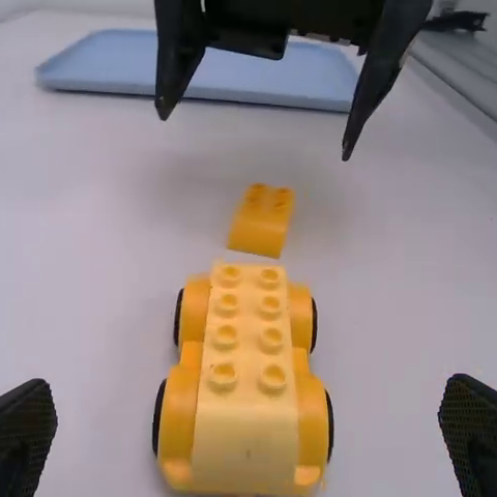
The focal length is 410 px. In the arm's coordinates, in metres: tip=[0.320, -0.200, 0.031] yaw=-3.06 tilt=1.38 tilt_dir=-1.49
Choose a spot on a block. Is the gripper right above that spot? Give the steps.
Block: at (262, 217)
Where the gripper would land: (246, 477)
Error right in the image ≈ 0.009 m
Error up in the image ≈ 0.153 m
Image right, in the arm's axes = (cos(yaw), sin(yaw)) = (cos(-3.06), sin(-3.06)) = (-0.997, -0.082)
Image up, in the arm's axes = (-sin(yaw), cos(yaw)) = (0.082, -0.997)
Move = error right × image right + error up × image up = 0.009 × (-0.997, -0.082) + 0.153 × (0.082, -0.997) = (0.004, -0.153) m
New position = tip + move = (0.320, -0.200) + (0.004, -0.153) = (0.324, -0.353) m
Length of the move = √(0.004² + (-0.153)²) = 0.153 m
Lined up (within 0.02 m)? 0.153 ≥ 0.02, so no
